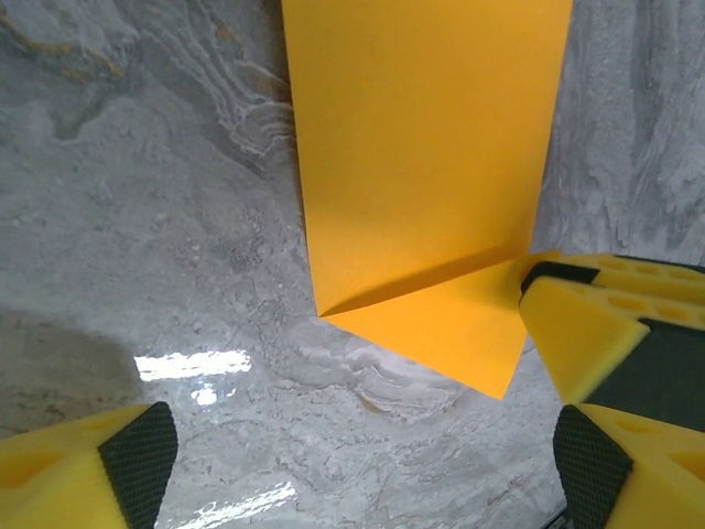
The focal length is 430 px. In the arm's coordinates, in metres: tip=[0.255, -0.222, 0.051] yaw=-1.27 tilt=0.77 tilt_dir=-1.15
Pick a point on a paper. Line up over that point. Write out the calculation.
Paper: at (424, 143)
Going straight down, the gripper lands at: (264, 354)
Offset right in the image ≈ 0.054 m
Offset up in the image ≈ 0.053 m
Image right, in the arm's axes = (cos(yaw), sin(yaw)) = (cos(-1.27), sin(-1.27)) = (0.296, -0.955)
Image up, in the arm's axes = (-sin(yaw), cos(yaw)) = (0.955, 0.296)
Move = offset right × image right + offset up × image up = 0.054 × (0.296, -0.955) + 0.053 × (0.955, 0.296) = (0.067, -0.036) m
New position = tip + move = (0.255, -0.222) + (0.067, -0.036) = (0.322, -0.258) m
Length of the move = √(0.067² + (-0.036)²) = 0.076 m
Lined up before the move (within 0.02 m)? 0.076 ≥ 0.02, so no
